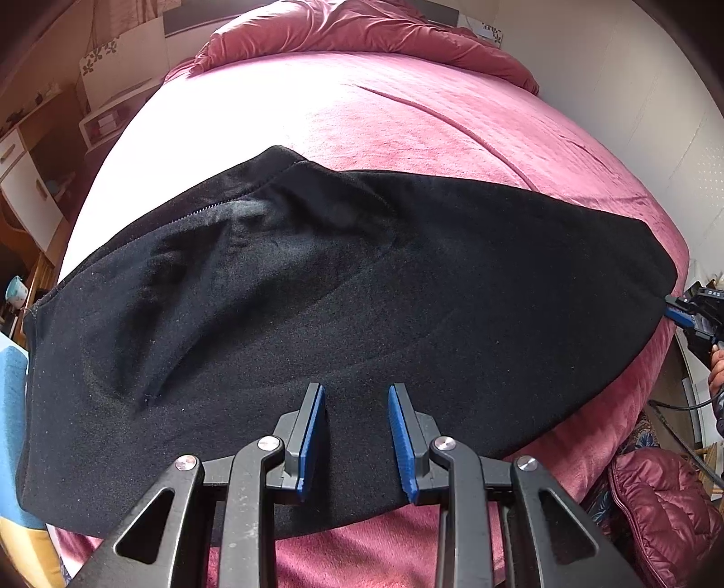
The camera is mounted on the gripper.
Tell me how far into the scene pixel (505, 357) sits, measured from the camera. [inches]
around 5.7 in
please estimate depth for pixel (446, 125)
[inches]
around 12.9 in
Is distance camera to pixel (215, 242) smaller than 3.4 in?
no
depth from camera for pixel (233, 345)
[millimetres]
around 137 mm
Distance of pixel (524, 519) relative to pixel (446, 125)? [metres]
around 0.439 m
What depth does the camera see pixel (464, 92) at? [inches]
around 19.2 in
